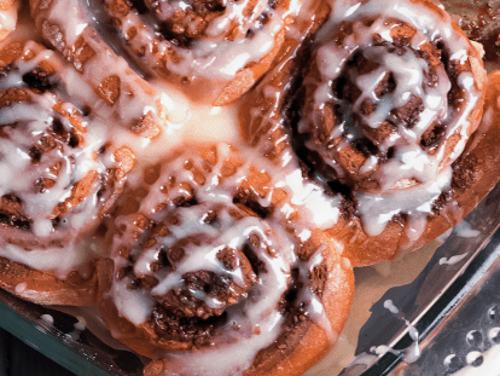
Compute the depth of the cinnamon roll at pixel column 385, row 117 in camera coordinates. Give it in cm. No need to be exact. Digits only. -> 35
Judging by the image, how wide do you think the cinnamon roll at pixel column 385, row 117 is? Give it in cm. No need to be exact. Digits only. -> 7
